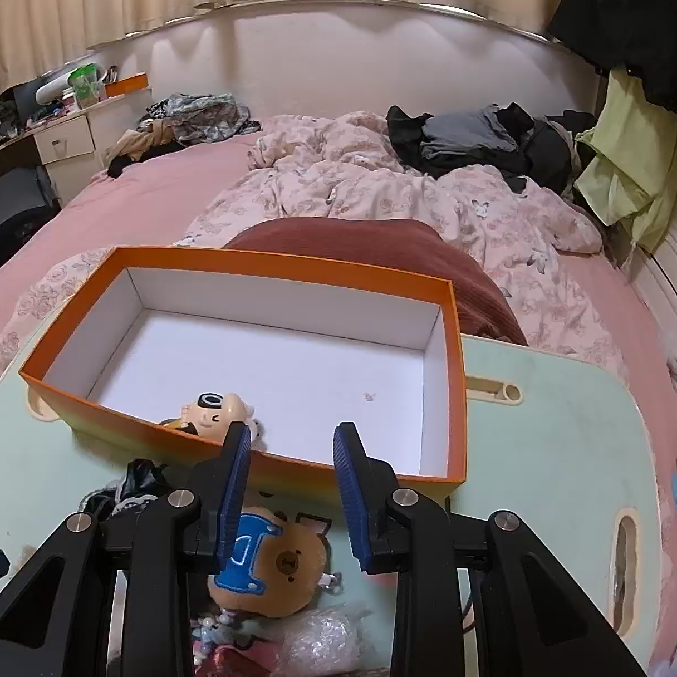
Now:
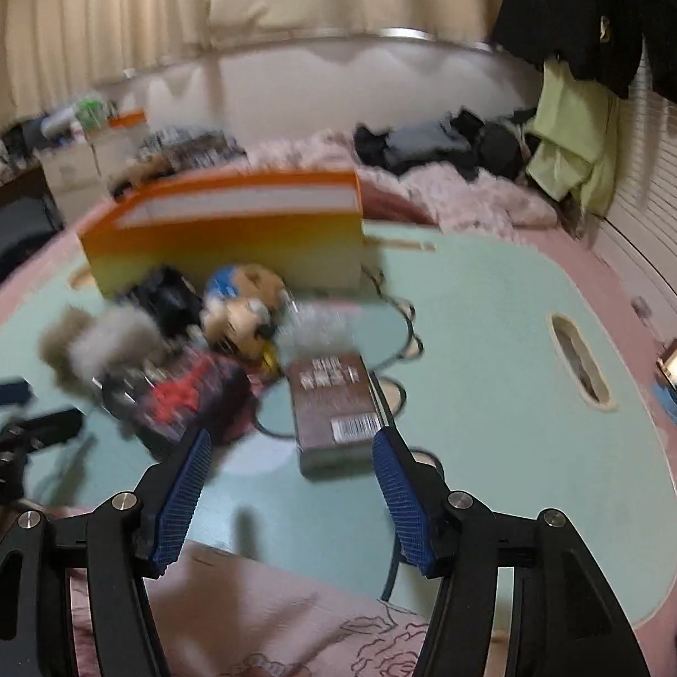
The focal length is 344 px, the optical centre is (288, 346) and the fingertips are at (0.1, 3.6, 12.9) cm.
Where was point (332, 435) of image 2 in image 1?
out of view
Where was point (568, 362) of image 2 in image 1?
[615, 582]
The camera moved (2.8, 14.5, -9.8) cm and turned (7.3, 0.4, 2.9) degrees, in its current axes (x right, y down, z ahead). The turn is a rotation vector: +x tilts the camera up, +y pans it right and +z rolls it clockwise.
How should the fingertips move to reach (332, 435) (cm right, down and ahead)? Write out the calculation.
Match in image 1: out of view, so can't triangulate
Estimated depth ≈ 14.2 cm
Right of the camera = (x − centre x) × depth / focal length = (332 − 288) × 14.2 / 344 = 1.8 cm
Down from the camera = (y − centre y) × depth / focal length = (435 − 346) × 14.2 / 344 = 3.7 cm
From the fingertips = (right, down, depth) − fingertips = (1.8, 3.7, 14.2) − (0.1, 3.6, 12.9) = (1.7, 0.1, 1.3) cm
Between the fingers? maybe
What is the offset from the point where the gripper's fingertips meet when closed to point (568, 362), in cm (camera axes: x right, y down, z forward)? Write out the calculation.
Match in image 1: (615, 582)
Lens distortion: too large to triangulate
Estimated depth ≈ 18.1 cm
Right of the camera ≈ 19.5 cm
Down from the camera ≈ 1.1 cm
From the fingertips = (right, down, depth) − fingertips = (19.5, 1.1, 18.1) − (0.1, 3.6, 12.9) = (19.4, -2.5, 5.2) cm
Between the fingers? no
